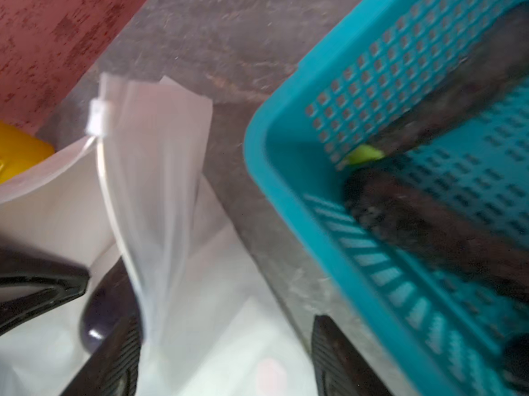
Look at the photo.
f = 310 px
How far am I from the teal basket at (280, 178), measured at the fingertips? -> Roughly 3.5 inches.
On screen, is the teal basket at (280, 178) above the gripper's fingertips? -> Yes.
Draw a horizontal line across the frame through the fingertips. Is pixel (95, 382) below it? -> Yes.
